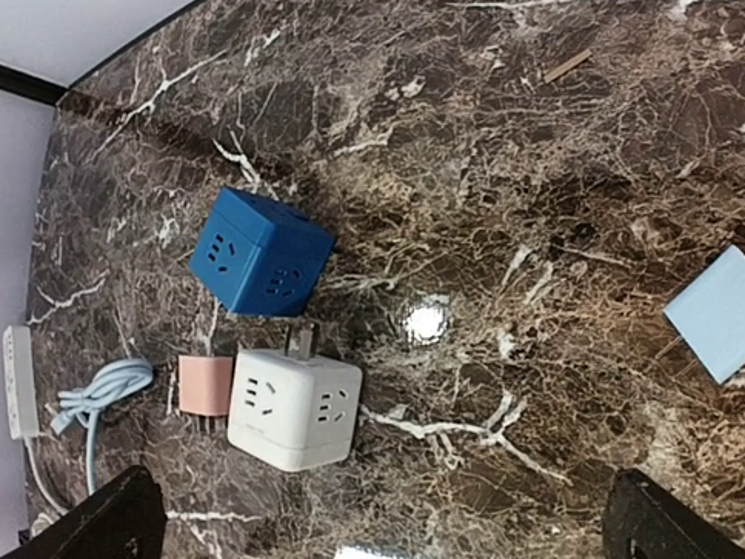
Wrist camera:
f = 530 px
I need to line up with the white cube-shaped socket adapter near x=294, y=407. How far sideways? (Unit: mm) Roughly is fine.
=> left by 47 mm
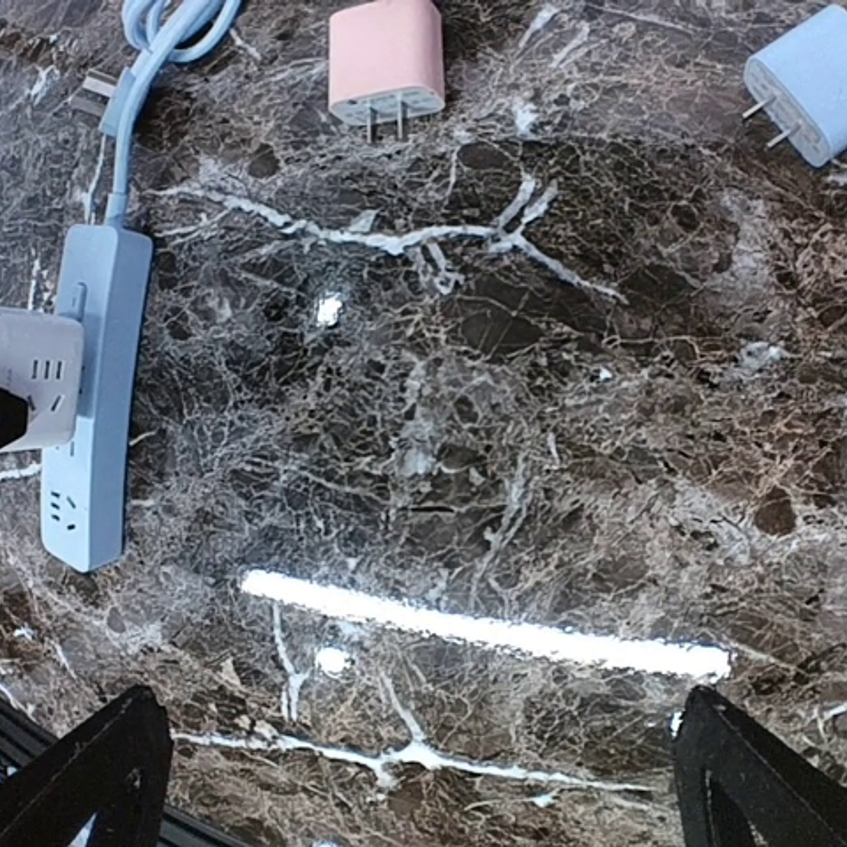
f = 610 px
I need to line up with the adapter near x=387, y=43. How far sideways? (Unit: mm) Roughly is fine.
=> left by 14 mm
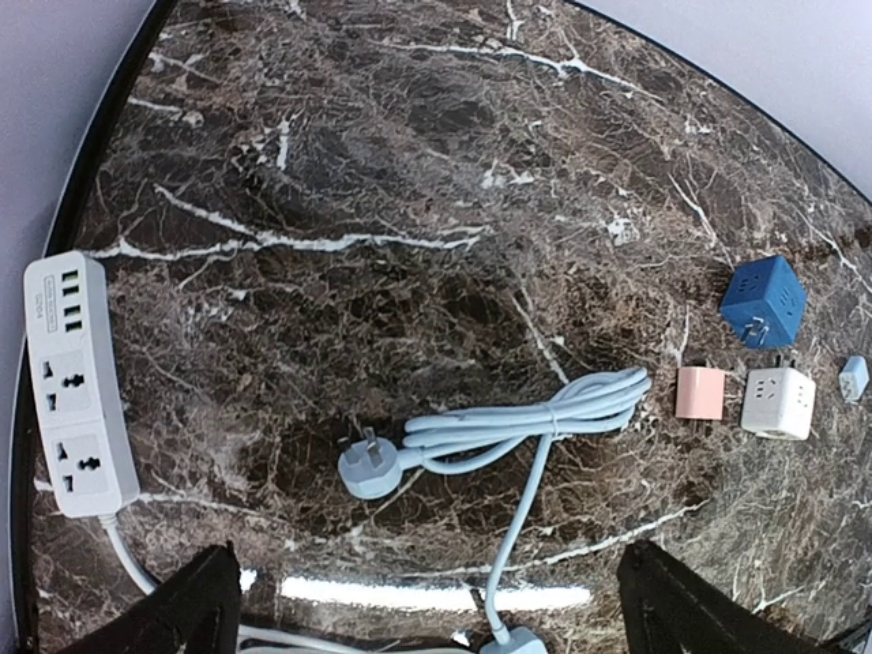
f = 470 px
I need to line up with the white cube-shaped socket adapter near x=780, y=394. How far sideways? (Unit: mm) Roughly is fine.
=> right by 310 mm
